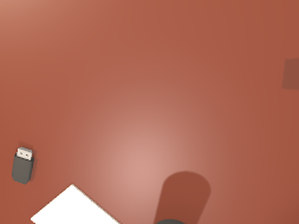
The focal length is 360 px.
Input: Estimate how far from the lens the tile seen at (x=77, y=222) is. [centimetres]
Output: 36.9
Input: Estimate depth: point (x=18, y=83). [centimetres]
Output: 30.5
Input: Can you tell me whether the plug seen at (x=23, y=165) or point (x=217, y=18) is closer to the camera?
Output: point (x=217, y=18)
